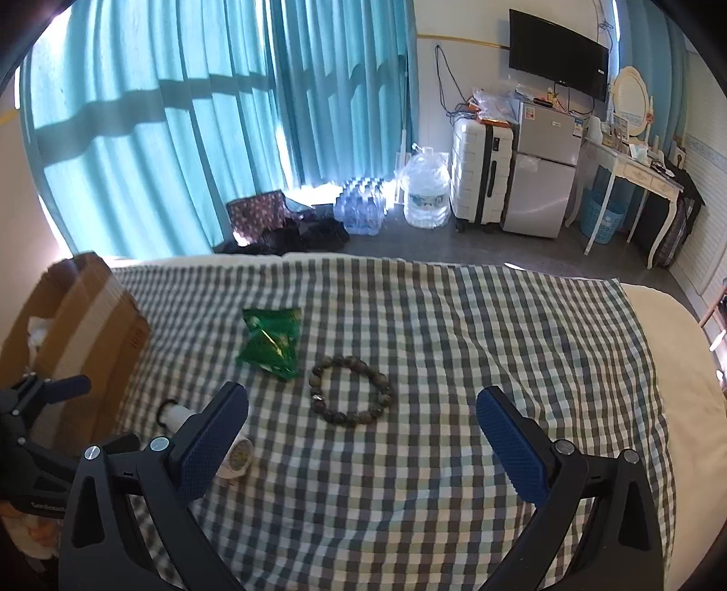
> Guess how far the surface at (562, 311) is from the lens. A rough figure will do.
28 cm
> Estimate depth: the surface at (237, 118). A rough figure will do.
117 cm
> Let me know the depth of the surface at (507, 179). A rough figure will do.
123 cm
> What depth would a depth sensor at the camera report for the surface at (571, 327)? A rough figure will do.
26 cm
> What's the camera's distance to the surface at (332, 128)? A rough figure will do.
161 cm
